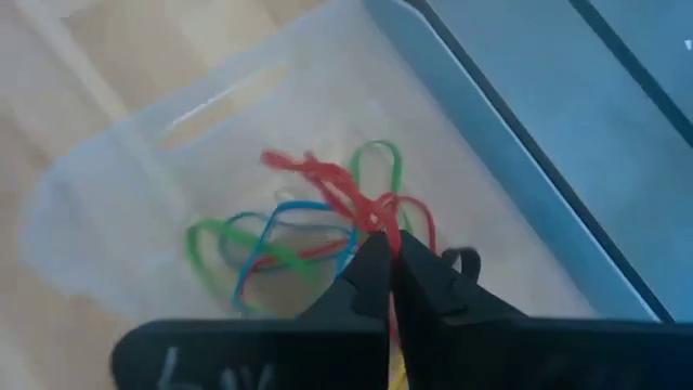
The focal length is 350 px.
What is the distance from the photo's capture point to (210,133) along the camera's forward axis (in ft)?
0.61

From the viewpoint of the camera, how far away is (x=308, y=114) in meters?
0.20

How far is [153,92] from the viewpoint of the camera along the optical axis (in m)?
0.18

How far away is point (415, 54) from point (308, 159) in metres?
0.10

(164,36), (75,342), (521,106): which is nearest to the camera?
(75,342)

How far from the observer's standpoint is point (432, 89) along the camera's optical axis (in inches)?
8.38

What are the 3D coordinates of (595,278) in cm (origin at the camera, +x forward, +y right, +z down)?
(20.6, 14.8, 4.9)

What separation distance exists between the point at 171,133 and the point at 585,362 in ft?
0.63

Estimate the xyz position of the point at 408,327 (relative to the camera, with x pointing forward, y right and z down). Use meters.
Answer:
(0.072, 0.013, 0.027)

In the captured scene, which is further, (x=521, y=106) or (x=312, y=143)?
(x=521, y=106)

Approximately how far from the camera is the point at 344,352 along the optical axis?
0.110 feet

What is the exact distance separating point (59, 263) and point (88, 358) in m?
0.05

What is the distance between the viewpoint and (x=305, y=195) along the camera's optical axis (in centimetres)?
18.7

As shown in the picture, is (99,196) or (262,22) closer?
(99,196)

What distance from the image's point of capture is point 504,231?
0.674 ft

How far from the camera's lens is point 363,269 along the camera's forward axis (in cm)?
7.9

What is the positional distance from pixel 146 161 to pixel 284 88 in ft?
0.27

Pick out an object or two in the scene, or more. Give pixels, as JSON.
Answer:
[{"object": "red band", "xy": [324, 178]}]
